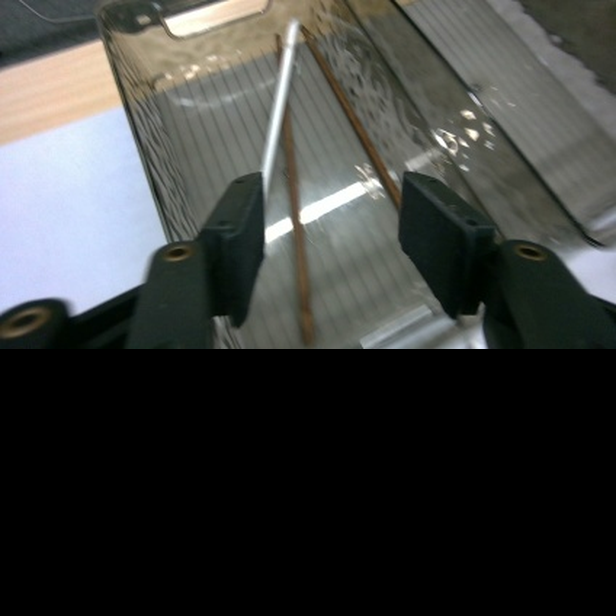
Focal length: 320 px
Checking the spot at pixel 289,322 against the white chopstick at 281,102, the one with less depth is the spot at pixel 289,322.
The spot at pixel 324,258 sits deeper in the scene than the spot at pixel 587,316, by 172 mm.
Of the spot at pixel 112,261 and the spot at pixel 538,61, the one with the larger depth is the spot at pixel 538,61.
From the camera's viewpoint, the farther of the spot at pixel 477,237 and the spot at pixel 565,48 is the spot at pixel 565,48.
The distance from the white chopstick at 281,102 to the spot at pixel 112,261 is 170 mm.
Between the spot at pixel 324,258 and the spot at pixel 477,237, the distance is 161 mm.
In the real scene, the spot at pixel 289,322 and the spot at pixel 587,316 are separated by 181 mm, point to point.
